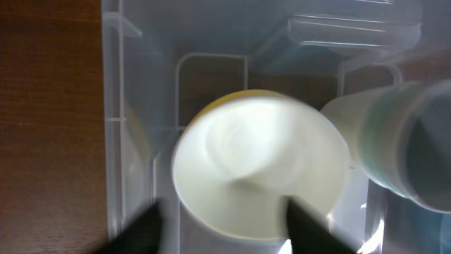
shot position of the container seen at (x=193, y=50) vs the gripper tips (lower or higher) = higher
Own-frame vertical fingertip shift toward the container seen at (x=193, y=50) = up
